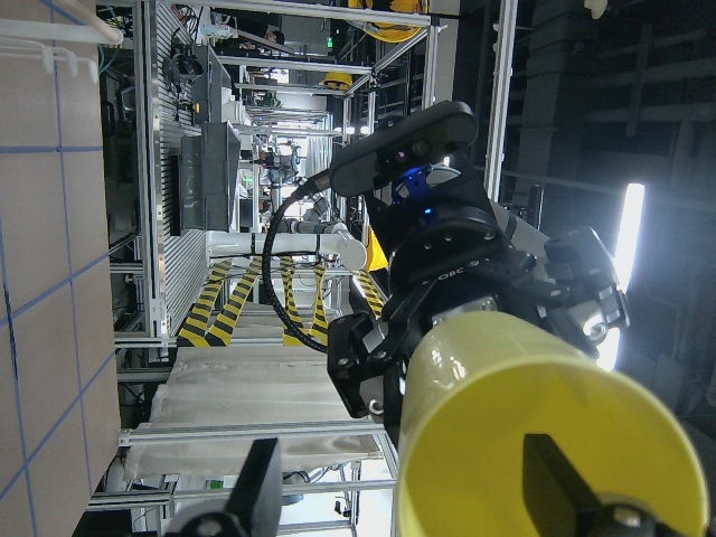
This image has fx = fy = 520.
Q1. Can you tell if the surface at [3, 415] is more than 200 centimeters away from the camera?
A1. No

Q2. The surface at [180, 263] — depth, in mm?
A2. 2181 millimeters

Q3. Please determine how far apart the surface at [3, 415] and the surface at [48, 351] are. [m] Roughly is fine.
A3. 0.17 meters

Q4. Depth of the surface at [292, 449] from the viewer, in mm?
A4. 2442 millimeters

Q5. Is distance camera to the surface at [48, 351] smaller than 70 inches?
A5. Yes

